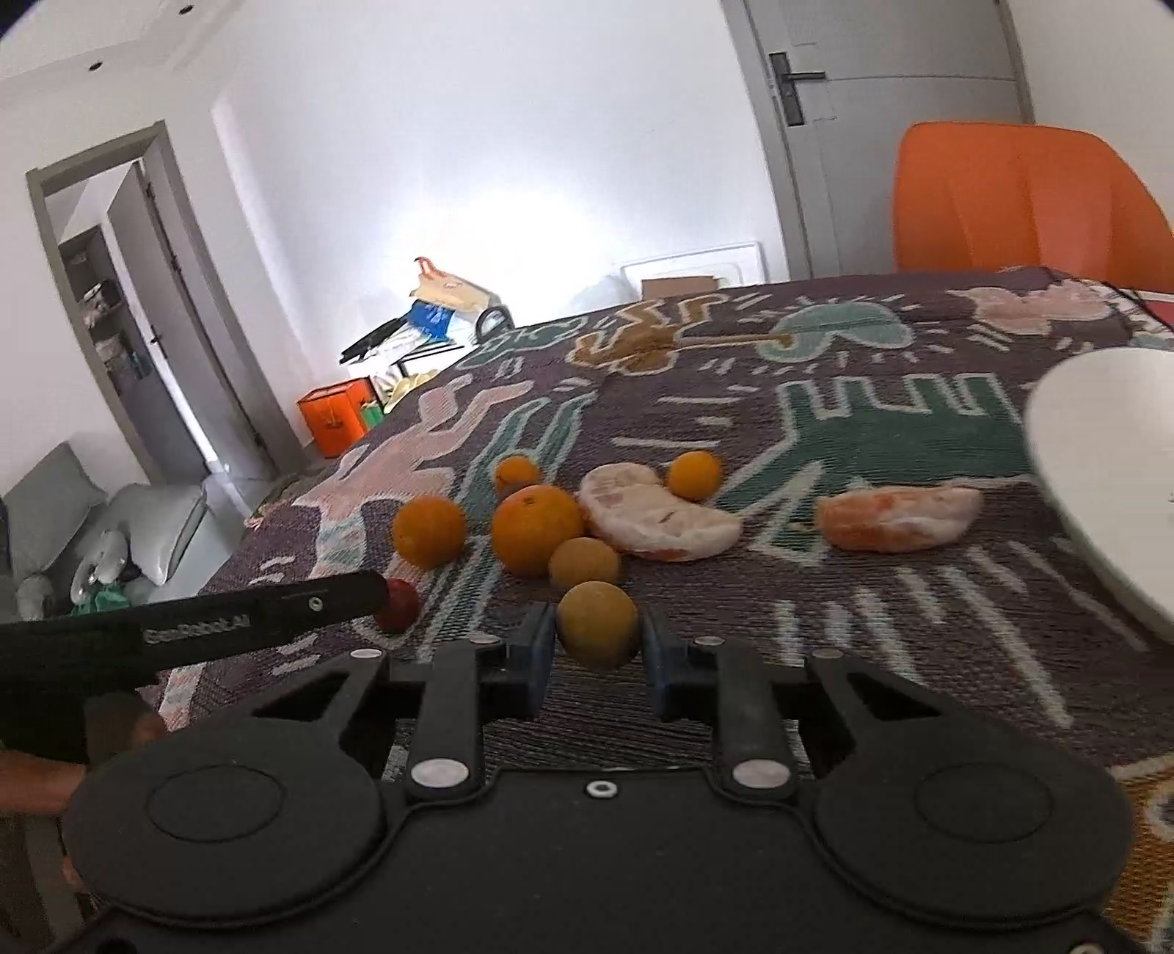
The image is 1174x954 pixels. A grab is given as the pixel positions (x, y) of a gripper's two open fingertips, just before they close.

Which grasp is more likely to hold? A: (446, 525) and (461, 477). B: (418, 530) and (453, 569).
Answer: B

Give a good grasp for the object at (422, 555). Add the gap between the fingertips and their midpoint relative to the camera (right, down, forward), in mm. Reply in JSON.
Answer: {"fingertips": [[377, 579], [493, 508]], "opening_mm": 72, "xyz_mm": [-86, 30, 273]}

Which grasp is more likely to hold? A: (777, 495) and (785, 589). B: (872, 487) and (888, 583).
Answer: B

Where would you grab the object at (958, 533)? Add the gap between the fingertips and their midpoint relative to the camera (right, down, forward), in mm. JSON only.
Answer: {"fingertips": [[800, 509], [995, 523]], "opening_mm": 85, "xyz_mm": [119, 13, 198]}

